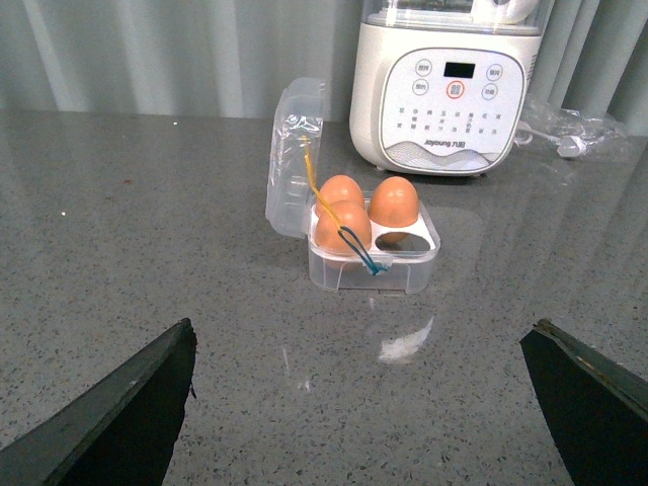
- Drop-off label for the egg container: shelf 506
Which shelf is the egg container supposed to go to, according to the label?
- Shelf 506
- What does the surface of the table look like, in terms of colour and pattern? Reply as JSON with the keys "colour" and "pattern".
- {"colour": "dark grey", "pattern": "speckled"}
- Could you figure out which of the spot at pixel (393, 271) and the spot at pixel (107, 458) is farther away?
- The spot at pixel (393, 271).
- Which has the larger distance to the camera, the spot at pixel (107, 460) or the spot at pixel (384, 241)?
- The spot at pixel (384, 241).
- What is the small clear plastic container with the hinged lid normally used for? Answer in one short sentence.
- It is normally used for storing and protecting eggs.
- For the spot at pixel (331, 218) and the spot at pixel (313, 32), which is farther from the camera?
- The spot at pixel (313, 32).
- Would you say the cream-white appliance at (444, 85) lies more than 20 centimeters from where the camera is?
- Yes.
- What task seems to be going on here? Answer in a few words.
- Handling a small egg container
